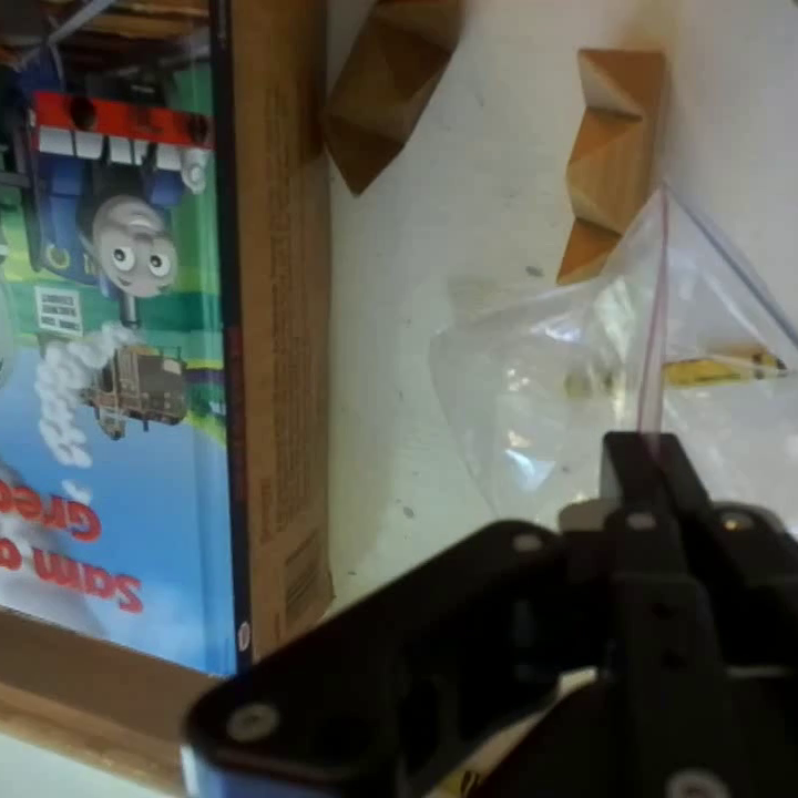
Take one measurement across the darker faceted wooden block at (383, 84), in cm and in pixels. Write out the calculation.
Real size ~ 2.6 cm
Opposite edges: (343, 66), (427, 105)
Size in pixels = sqrt((427 - 343)**2 + (105 - 66)**2) = 93 px
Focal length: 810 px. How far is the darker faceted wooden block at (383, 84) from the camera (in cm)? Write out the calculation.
Depth = focal length * real size / size in pixels = 810 * 2.6 / 93 = 22.6 cm
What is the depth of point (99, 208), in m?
0.22
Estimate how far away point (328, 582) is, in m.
0.33
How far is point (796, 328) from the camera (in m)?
0.24
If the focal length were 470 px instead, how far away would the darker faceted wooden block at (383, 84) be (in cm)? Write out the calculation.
Depth = focal length * real size / size in pixels = 470 * 2.6 / 93 = 13.1 cm
